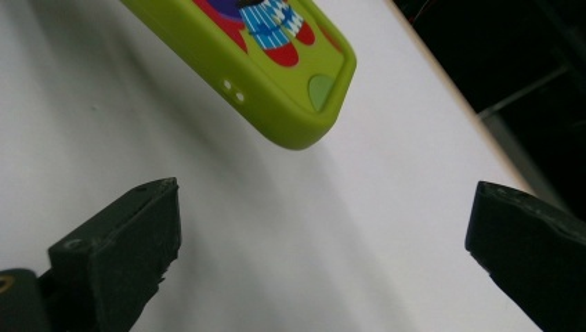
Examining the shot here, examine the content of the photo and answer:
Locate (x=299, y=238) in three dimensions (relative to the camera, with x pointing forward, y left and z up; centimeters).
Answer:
(15.3, -0.4, -3.6)

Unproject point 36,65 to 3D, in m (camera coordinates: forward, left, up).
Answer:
(0.121, 0.104, 0.041)

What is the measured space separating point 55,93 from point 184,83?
0.182ft

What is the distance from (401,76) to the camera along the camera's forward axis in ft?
1.017

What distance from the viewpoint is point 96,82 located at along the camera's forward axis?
13.2cm

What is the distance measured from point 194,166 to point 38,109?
62 mm

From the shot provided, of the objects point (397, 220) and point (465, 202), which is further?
point (465, 202)

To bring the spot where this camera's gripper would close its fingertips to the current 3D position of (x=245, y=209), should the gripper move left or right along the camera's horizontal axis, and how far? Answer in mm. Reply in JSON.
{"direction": "left", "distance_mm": 31}

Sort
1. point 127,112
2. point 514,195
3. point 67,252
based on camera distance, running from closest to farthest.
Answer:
1. point 67,252
2. point 514,195
3. point 127,112

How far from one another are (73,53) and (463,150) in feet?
1.090

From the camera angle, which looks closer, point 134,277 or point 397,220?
point 134,277

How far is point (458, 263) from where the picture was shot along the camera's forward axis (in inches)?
8.53

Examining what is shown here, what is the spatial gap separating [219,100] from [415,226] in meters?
0.155

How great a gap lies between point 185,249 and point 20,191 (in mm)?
59

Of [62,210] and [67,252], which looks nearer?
[67,252]

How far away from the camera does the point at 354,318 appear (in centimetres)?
14.9

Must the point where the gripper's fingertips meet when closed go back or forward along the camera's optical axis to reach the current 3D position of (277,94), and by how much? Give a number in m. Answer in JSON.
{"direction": "back", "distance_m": 0.029}

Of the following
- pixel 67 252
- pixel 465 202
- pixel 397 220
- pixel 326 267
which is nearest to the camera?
pixel 67 252

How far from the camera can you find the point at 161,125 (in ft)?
0.457

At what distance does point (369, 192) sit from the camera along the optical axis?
199mm

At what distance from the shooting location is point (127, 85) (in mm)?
140

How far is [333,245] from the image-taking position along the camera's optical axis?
163 millimetres

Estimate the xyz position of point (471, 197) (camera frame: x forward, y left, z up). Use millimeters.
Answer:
(275, -166, -28)

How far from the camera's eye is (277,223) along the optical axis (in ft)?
0.490

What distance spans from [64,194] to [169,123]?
0.052 metres

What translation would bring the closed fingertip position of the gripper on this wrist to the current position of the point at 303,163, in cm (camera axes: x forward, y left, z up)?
(6.5, 0.2, 1.0)

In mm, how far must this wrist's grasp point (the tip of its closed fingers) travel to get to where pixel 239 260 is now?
49
